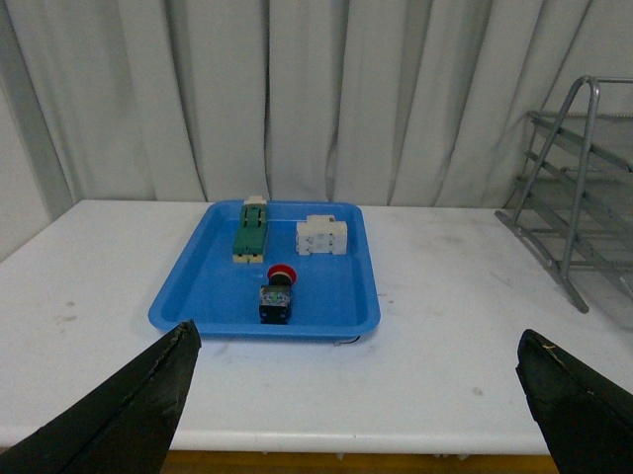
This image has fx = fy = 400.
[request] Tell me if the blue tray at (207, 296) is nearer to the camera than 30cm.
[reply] No
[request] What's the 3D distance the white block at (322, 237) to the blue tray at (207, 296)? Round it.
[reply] ~19cm
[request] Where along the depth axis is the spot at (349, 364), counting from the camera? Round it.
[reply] ~43cm
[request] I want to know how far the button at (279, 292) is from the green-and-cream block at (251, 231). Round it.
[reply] ~17cm
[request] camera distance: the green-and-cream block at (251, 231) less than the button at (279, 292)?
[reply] No
